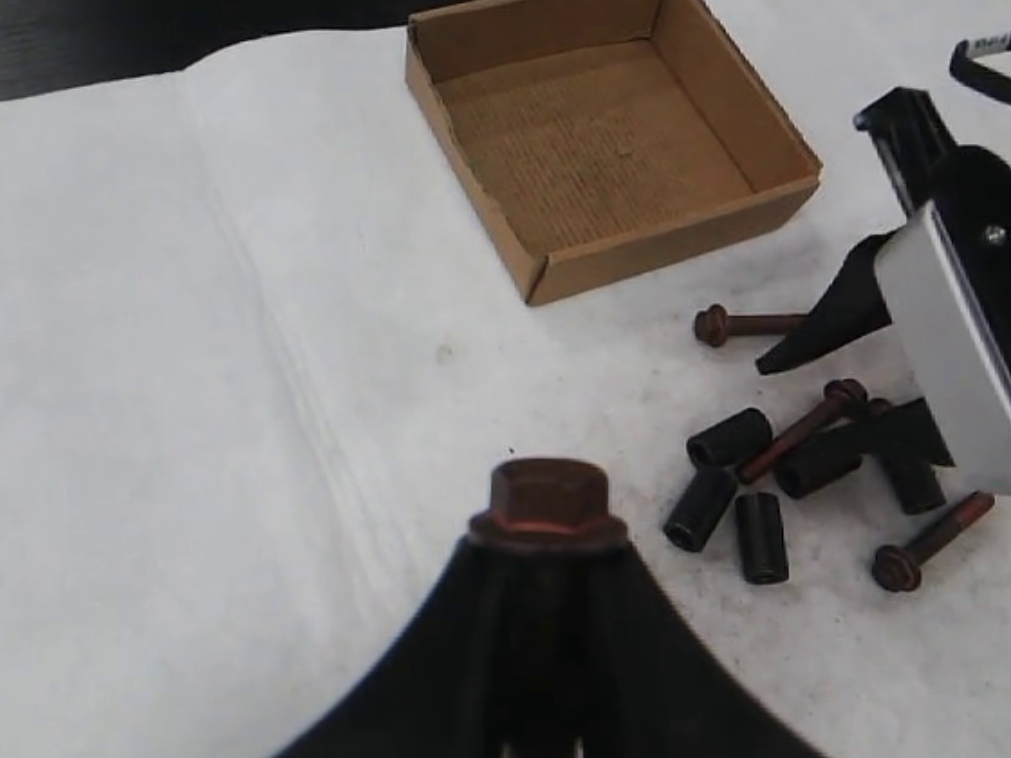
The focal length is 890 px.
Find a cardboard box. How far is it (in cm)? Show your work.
Position in the image: (620, 145)
Edge pixels: (454, 168), (753, 71)
Size in the image = sqrt((753 - 454)**2 + (168 - 71)**2) = 314 px
Real size ~ 16.5 cm
Depth = focal length * real size / size in the image = 890 * 16.5 / 314 = 46.8 cm
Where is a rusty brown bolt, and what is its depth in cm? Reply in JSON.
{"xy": [715, 325], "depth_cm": 40.6}
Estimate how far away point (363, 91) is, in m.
0.454
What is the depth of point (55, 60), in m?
0.429
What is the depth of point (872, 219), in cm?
47.8
